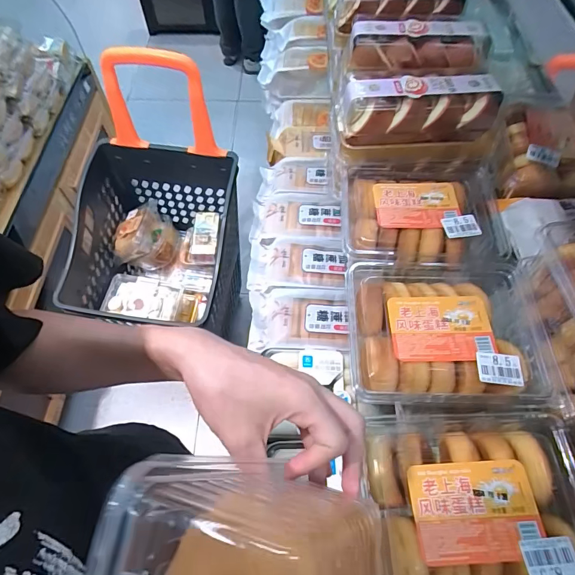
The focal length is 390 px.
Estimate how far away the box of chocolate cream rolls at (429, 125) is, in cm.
48.4
